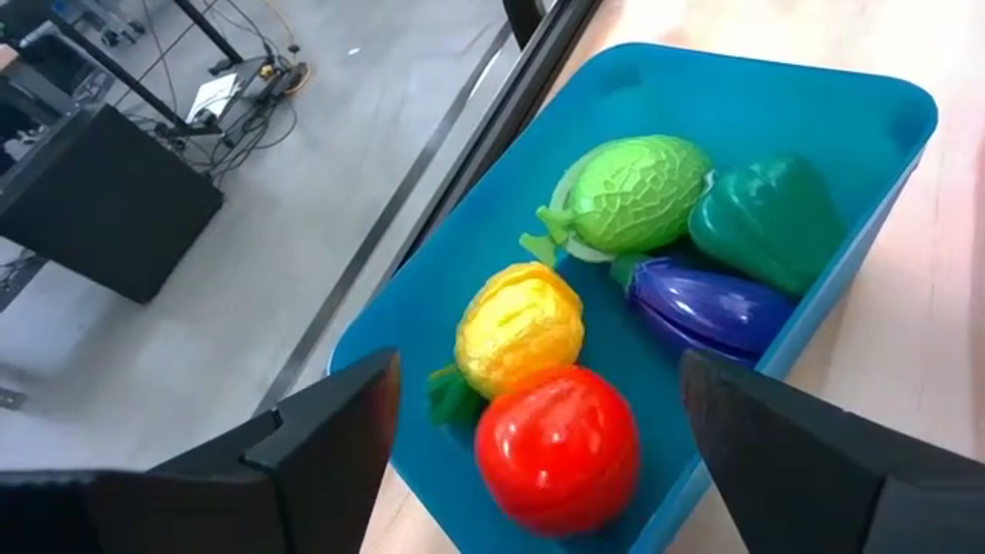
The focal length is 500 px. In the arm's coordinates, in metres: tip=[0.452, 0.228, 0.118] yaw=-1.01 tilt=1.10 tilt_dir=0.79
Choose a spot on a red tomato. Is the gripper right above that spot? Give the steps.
Red tomato: at (557, 448)
Going straight down, the gripper lands at: (606, 455)
Gap right in the image ≈ -0.015 m
Gap up in the image ≈ 0.003 m
Image right, in the arm's axes = (cos(yaw), sin(yaw)) = (cos(-1.01), sin(-1.01)) = (0.532, -0.847)
Image up, in the arm's axes = (-sin(yaw), cos(yaw)) = (0.847, 0.532)
Move = gap right × image right + gap up × image up = -0.015 × (0.532, -0.847) + 0.003 × (0.847, 0.532) = (-0.005, 0.014) m
New position = tip + move = (0.452, 0.228) + (-0.005, 0.014) = (0.447, 0.242) m
Distance to move = √((-0.005)² + 0.014²) = 0.015 m
Lined up (within 0.02 m)? 0.015 < 0.02, so yes
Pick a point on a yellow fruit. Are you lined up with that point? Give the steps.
Yellow fruit: at (520, 327)
Going straight down, the gripper lands at: (606, 455)
Gap right in the image ≈ -0.026 m
Gap up in the image ≈ 0.051 m
Image right, in the arm's axes = (cos(yaw), sin(yaw)) = (cos(-1.01), sin(-1.01)) = (0.532, -0.847)
Image up, in the arm's axes = (-sin(yaw), cos(yaw)) = (0.847, 0.532)
Move = gap right × image right + gap up × image up = -0.026 × (0.532, -0.847) + 0.051 × (0.847, 0.532) = (0.029, 0.049) m
New position = tip + move = (0.452, 0.228) + (0.029, 0.049) = (0.481, 0.277) m
Distance to move = √(0.029² + 0.049²) = 0.057 m
Lined up (within 0.02 m)? 0.057 ≥ 0.02, so no
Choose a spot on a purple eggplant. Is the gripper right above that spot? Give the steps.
Purple eggplant: at (711, 308)
Going straight down, the gripper lands at: (606, 455)
Gap right in the image ≈ 0.041 m
Gap up in the image ≈ 0.050 m
Image right, in the arm's axes = (cos(yaw), sin(yaw)) = (cos(-1.01), sin(-1.01)) = (0.532, -0.847)
Image up, in the arm's axes = (-sin(yaw), cos(yaw)) = (0.847, 0.532)
Move = gap right × image right + gap up × image up = 0.041 × (0.532, -0.847) + 0.050 × (0.847, 0.532) = (0.064, -0.008) m
New position = tip + move = (0.452, 0.228) + (0.064, -0.008) = (0.516, 0.220) m
Distance to move = √(0.064² + (-0.008)²) = 0.064 m
Lined up (within 0.02 m)? 0.064 ≥ 0.02, so no
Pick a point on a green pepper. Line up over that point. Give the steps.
Green pepper: at (770, 223)
Going straight down, the gripper lands at: (606, 455)
Gap right in the image ≈ 0.068 m
Gap up in the image ≈ 0.072 m
Image right, in the arm's axes = (cos(yaw), sin(yaw)) = (cos(-1.01), sin(-1.01)) = (0.532, -0.847)
Image up, in the arm's axes = (-sin(yaw), cos(yaw)) = (0.847, 0.532)
Move = gap right × image right + gap up × image up = 0.068 × (0.532, -0.847) + 0.072 × (0.847, 0.532) = (0.097, -0.019) m
New position = tip + move = (0.452, 0.228) + (0.097, -0.019) = (0.549, 0.209) m
Distance to move = √(0.097² + (-0.019)²) = 0.099 m
Lined up before moving (within 0.02 m)? 0.099 ≥ 0.02, so no
